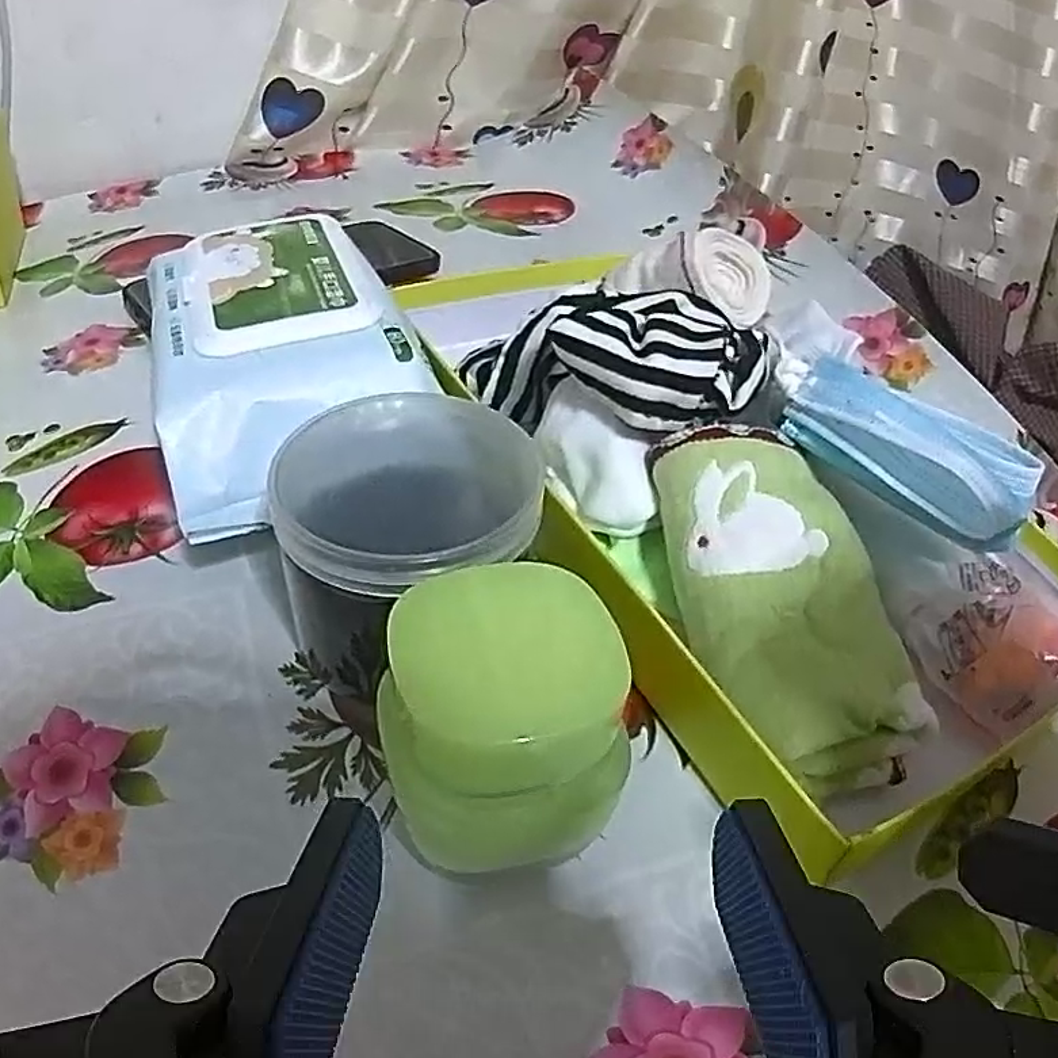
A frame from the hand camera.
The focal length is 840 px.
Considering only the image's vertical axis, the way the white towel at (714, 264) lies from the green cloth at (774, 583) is up.
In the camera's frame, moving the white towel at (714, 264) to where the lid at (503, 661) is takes 7.5 cm left, 14.4 cm down and 13.6 cm back.
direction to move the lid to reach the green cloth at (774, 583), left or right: right
